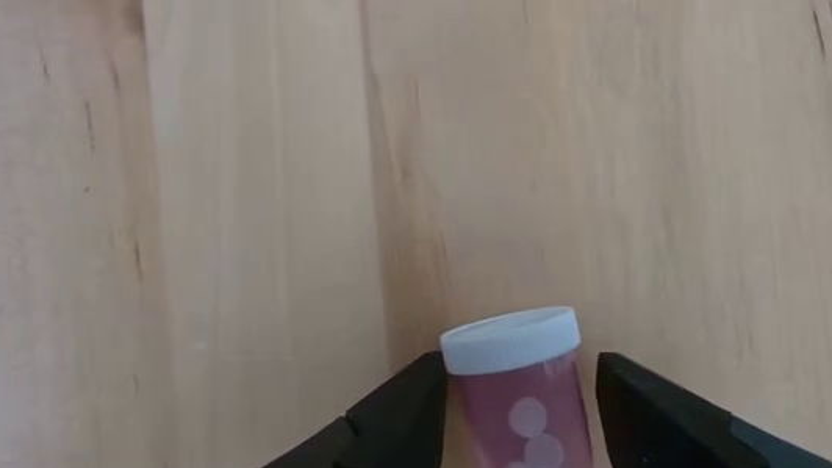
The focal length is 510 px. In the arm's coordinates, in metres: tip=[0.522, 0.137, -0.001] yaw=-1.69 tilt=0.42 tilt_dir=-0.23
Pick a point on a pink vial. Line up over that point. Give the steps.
Pink vial: at (523, 445)
Where the gripper would land: (532, 369)
Offset right in the picture ≈ -0.003 m
Offset up in the picture ≈ -0.014 m
Picture right, in the arm's axes = (cos(yaw), sin(yaw)) = (cos(-1.69), sin(-1.69)) = (-0.119, -0.993)
Picture up, in the arm's axes = (-sin(yaw), cos(yaw)) = (0.993, -0.119)
Move = offset right × picture right + offset up × picture up = -0.003 × (-0.119, -0.993) + (-0.014) × (0.993, -0.119) = (-0.014, 0.005) m
Goal = tip + move = (0.522, 0.137) + (-0.014, 0.005) = (0.508, 0.142) m
Length of the move = √((-0.014)² + 0.005²) = 0.015 m
Lined up already (within 0.02 m)? 0.015 < 0.02, so yes
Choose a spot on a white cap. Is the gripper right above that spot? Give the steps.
White cap: at (513, 342)
Where the gripper would land: (532, 369)
Offset right in the picture ≈ -0.006 m
Offset up in the picture ≈ 0.007 m
Picture right, in the arm's axes = (cos(yaw), sin(yaw)) = (cos(-1.69), sin(-1.69)) = (-0.119, -0.993)
Picture up, in the arm's axes = (-sin(yaw), cos(yaw)) = (0.993, -0.119)
Move = offset right × picture right + offset up × picture up = -0.006 × (-0.119, -0.993) + 0.007 × (0.993, -0.119) = (0.008, 0.005) m
Goal = tip + move = (0.522, 0.137) + (0.008, 0.005) = (0.530, 0.142) m
Length of the move = √(0.008² + 0.005²) = 0.009 m
Lined up (within 0.02 m)? 0.009 < 0.02, so yes
